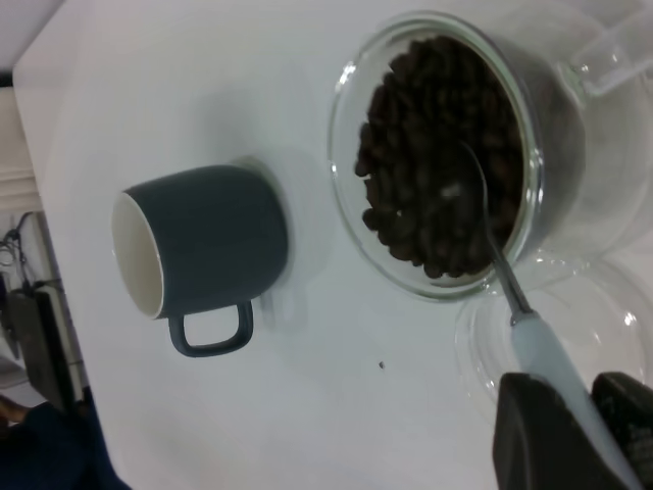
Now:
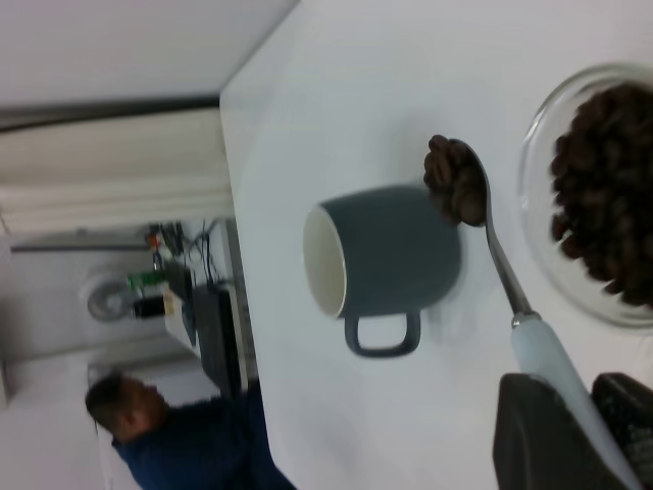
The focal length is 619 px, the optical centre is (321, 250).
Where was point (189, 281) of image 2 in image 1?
[2, 286]
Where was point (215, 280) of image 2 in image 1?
[32, 282]
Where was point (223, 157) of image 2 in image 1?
[23, 144]
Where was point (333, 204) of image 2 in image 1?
[139, 190]
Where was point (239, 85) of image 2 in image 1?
[33, 61]
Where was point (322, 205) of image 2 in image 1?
[128, 192]
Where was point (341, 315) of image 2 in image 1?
[162, 315]
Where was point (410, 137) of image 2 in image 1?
[225, 113]
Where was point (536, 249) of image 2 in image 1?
[355, 229]
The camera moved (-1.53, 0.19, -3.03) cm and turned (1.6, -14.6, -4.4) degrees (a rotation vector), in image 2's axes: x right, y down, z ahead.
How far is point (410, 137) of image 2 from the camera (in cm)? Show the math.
Same point in image 1: (225, 113)
Lens distortion: small
With the camera's turn undone = (225, 113) rotated by (-1.6, 14.6, 4.4) degrees = (394, 131)
Parallax in x = 394 - 410 = -16 px
Pixels from centre = 394 - 321 = 73 px
Depth = (focal length * move right - pixels from centre * move ahead) / parallax = (619 * (-1.53) - 73 * (-3.03)) / (-16) = (-947.07 - (-221.19)) / (-16) = -725.88 / (-16) = 45.4 cm
